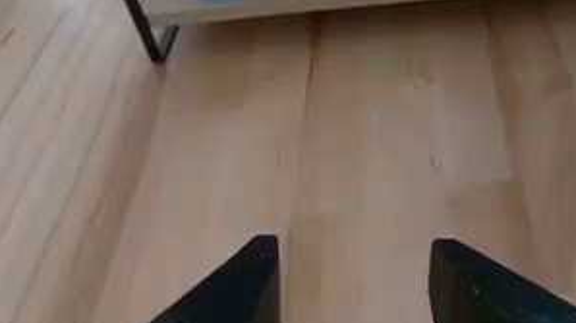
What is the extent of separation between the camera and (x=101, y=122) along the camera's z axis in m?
0.499

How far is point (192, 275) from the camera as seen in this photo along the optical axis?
0.378 m

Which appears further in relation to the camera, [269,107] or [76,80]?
[76,80]

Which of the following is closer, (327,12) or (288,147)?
(288,147)

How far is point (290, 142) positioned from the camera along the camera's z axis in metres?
0.443

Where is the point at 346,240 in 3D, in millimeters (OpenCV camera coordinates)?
(35, 47, 374)

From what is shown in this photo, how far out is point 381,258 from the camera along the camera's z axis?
360mm

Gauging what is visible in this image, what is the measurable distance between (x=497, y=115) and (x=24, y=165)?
1.149ft

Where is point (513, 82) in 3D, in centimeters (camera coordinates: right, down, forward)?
(16.1, -5.7, 44.0)

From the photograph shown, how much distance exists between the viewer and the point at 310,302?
1.144 ft

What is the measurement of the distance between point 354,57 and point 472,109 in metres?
0.110

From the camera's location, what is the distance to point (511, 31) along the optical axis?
1.579 ft

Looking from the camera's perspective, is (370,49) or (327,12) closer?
(370,49)

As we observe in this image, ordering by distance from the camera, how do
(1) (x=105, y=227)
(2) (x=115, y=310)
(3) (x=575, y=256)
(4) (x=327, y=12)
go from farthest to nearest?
(4) (x=327, y=12) → (1) (x=105, y=227) → (2) (x=115, y=310) → (3) (x=575, y=256)

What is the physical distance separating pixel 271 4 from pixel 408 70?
118 mm

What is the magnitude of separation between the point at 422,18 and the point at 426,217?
20.9cm

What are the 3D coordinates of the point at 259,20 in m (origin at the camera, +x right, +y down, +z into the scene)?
(-0.025, -0.126, 0.559)

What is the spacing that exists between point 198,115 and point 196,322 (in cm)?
41.9

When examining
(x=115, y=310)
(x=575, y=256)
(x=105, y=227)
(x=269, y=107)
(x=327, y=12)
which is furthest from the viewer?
(x=327, y=12)

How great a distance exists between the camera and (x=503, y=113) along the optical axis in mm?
421

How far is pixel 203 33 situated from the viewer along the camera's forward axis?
0.561m

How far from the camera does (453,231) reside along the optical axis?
1.191 ft

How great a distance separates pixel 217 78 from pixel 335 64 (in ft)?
0.316
